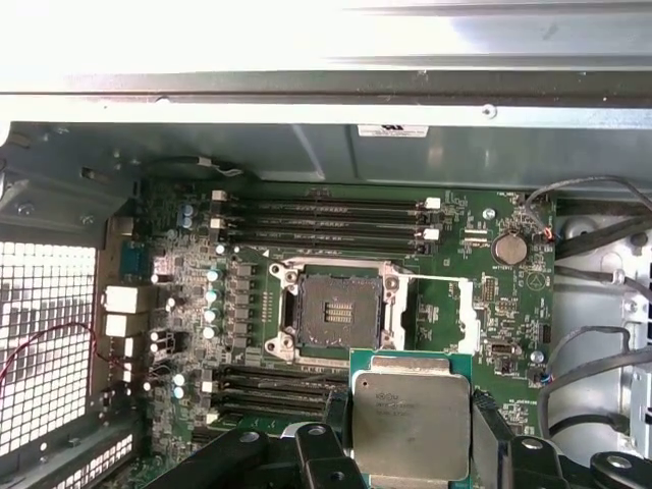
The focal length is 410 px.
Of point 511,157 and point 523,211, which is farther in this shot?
point 523,211

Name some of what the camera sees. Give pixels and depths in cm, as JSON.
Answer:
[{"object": "cpu", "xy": [412, 425], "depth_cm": 14.6}]

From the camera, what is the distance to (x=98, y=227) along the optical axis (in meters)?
0.256

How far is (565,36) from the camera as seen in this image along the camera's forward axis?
28.2 cm

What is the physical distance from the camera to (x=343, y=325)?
0.920 ft

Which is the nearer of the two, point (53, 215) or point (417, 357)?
point (417, 357)

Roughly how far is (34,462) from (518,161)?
31.0 centimetres

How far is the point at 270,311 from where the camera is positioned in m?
0.290

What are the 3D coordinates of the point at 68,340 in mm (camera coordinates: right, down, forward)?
(-159, 55, 250)

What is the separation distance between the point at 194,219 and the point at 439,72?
8.52 inches

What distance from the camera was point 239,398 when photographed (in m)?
0.288

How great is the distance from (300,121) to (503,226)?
0.186 meters

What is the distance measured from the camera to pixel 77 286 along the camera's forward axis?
0.839ft

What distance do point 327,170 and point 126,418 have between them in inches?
8.93

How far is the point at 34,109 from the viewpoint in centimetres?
15.5

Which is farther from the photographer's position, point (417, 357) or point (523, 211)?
point (523, 211)

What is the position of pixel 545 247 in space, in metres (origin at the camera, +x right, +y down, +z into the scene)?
(0.148, -0.004, 0.268)

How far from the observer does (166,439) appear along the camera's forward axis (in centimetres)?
29.7
